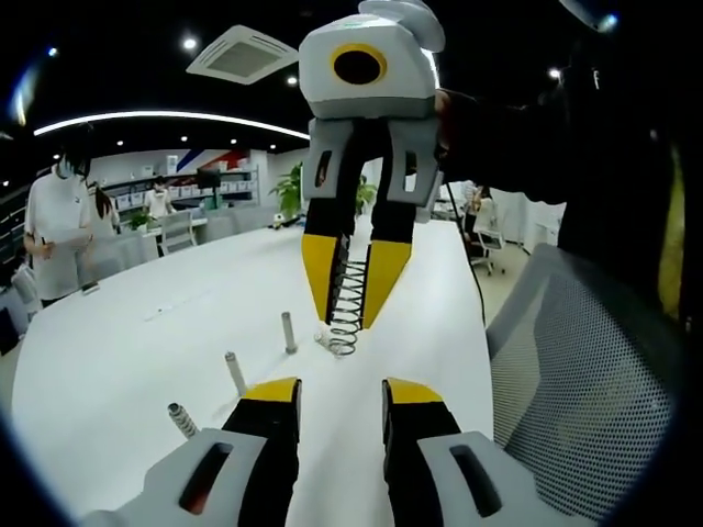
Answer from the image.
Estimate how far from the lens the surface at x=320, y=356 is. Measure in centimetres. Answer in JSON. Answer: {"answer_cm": 28.6}
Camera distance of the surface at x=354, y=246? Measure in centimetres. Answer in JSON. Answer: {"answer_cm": 87.5}
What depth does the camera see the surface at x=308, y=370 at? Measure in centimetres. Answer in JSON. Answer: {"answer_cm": 25.9}
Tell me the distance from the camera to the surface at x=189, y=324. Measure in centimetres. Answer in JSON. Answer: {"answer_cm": 34.1}
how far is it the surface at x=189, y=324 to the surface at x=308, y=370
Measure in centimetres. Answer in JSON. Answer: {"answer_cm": 25.1}
